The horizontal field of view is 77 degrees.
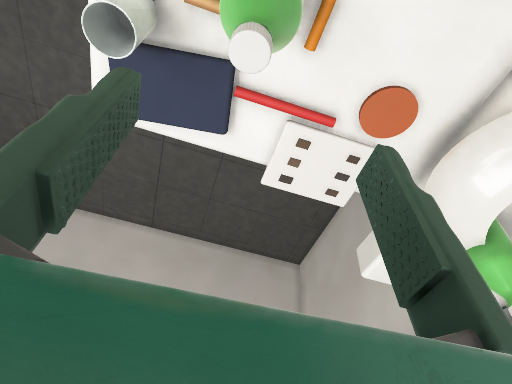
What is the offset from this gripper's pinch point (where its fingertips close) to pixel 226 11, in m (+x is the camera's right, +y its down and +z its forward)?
(-0.026, -0.125, 0.128)

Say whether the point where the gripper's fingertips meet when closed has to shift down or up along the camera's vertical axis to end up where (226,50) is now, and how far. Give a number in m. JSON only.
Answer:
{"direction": "up", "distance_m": 0.170}

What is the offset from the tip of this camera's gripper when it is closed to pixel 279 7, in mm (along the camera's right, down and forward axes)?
(17, -121, 113)

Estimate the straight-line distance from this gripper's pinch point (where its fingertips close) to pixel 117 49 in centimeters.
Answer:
33.3

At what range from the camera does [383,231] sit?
0.403 ft

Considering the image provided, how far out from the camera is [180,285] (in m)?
1.813

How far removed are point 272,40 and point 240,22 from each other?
0.031 m

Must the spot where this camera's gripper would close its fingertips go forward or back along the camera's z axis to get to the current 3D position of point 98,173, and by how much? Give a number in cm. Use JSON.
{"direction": "back", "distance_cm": 3.6}

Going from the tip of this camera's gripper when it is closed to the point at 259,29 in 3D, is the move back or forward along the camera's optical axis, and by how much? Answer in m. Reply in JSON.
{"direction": "forward", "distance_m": 0.083}

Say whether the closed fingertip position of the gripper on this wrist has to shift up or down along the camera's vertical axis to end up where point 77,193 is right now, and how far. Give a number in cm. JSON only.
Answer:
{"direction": "down", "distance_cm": 2.7}

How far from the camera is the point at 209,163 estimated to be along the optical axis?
5.438ft

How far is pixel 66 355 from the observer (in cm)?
3.7

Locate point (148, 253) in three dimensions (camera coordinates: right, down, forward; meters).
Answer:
(-0.632, 0.362, 1.895)

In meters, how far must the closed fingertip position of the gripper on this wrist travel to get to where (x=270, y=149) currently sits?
0.413

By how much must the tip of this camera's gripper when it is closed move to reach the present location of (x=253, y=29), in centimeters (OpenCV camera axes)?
(-0.3, -8.6, 8.1)

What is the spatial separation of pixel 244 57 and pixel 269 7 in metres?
0.052

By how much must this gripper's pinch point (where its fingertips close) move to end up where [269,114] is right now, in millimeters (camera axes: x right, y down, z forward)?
(20, -96, 365)

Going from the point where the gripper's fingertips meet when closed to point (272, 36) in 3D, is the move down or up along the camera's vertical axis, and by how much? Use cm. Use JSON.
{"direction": "up", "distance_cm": 9.7}

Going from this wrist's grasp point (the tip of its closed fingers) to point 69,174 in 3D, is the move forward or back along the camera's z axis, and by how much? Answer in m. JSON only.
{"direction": "back", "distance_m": 0.060}
